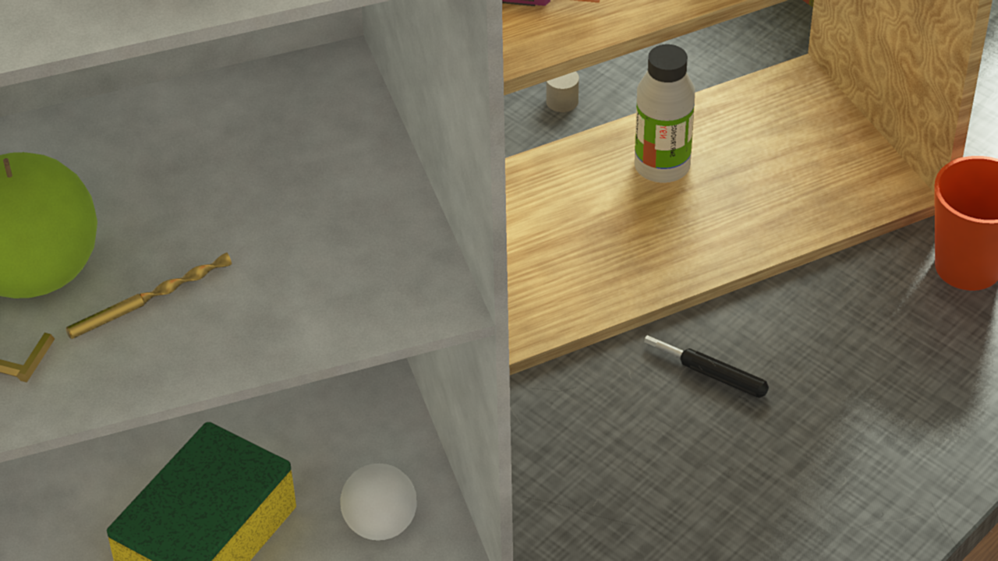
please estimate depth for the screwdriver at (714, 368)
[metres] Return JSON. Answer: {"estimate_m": 1.60}
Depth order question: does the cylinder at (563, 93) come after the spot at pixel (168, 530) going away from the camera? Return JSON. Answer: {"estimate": true}
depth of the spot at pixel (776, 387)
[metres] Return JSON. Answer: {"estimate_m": 1.60}
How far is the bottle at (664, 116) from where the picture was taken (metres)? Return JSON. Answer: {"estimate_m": 1.69}
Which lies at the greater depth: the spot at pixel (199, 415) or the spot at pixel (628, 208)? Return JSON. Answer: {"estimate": "spot at pixel (628, 208)"}
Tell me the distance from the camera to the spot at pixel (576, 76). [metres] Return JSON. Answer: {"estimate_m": 1.81}
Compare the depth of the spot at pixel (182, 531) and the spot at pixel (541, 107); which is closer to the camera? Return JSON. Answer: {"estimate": "spot at pixel (182, 531)"}
